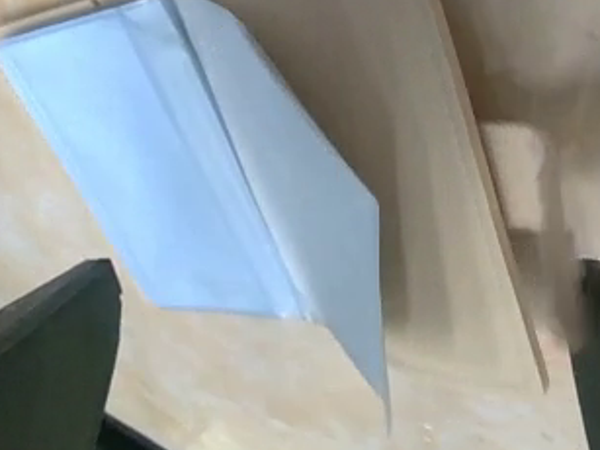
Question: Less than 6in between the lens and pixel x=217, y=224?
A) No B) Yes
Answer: A

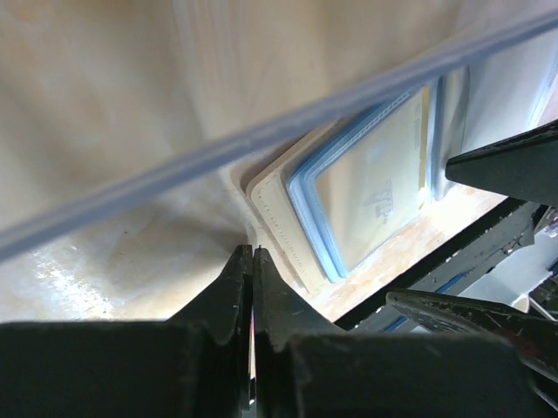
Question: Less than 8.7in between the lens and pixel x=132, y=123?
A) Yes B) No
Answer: A

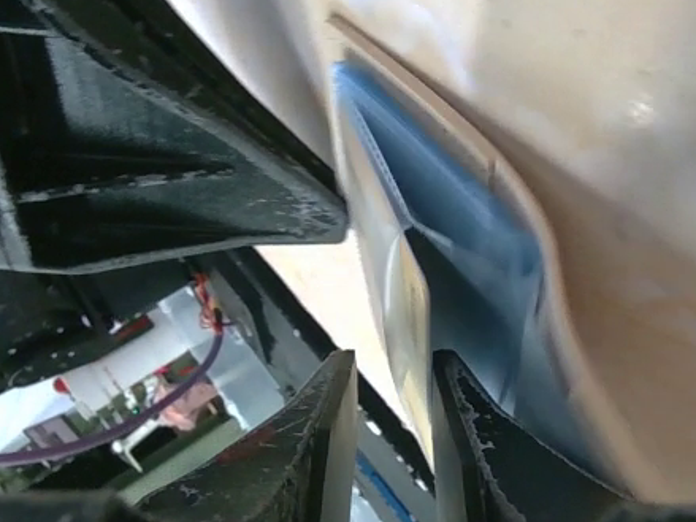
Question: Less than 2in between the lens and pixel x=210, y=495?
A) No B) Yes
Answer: A

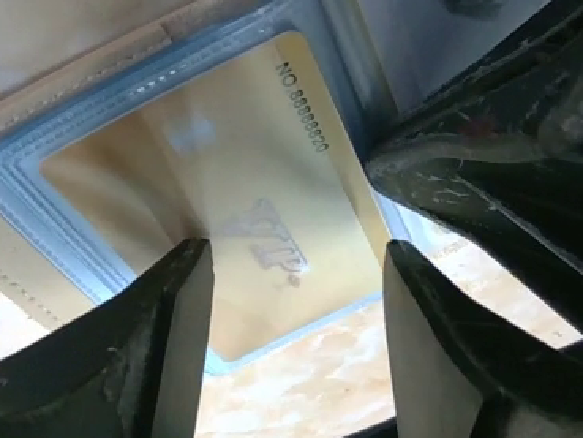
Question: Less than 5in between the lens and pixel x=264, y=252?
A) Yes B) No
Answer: B

